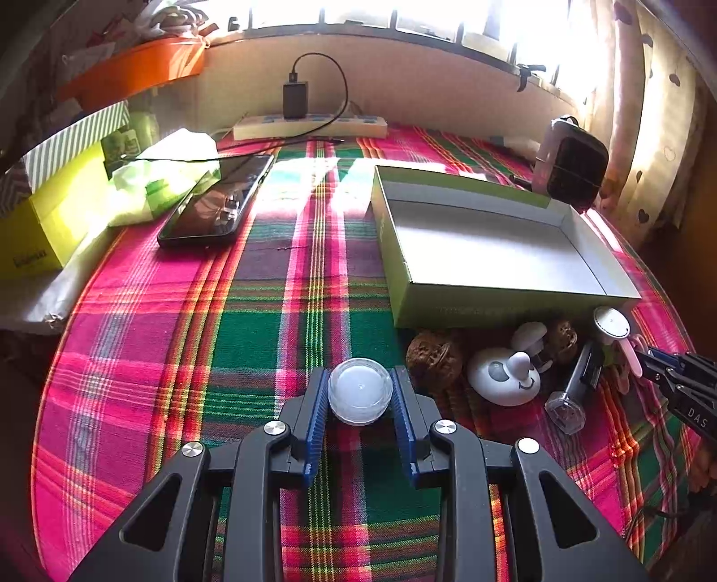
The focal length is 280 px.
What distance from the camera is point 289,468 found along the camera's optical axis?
6.5 centimetres

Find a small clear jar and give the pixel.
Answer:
(361,390)

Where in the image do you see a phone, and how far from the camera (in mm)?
(215,202), 224 mm

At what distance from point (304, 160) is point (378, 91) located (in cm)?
29.6

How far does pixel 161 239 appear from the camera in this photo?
0.176 meters

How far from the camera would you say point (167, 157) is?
204mm

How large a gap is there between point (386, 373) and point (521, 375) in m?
0.067

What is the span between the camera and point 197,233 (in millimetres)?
186

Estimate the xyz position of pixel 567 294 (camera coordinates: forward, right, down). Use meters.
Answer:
(0.136, 0.130, -0.006)

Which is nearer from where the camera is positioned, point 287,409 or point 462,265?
point 287,409

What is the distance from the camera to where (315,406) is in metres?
0.092

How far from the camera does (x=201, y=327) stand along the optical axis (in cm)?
14.3

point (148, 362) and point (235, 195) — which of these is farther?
point (235, 195)

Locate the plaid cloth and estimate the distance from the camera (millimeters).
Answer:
(251, 340), 141 millimeters

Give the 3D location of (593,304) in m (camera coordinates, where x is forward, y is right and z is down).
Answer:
(0.146, 0.170, 0.000)

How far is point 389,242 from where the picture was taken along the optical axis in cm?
16.2

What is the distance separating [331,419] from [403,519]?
0.057 m

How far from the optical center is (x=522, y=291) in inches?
5.19

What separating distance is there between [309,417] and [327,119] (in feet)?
1.459

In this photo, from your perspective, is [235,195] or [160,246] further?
[235,195]
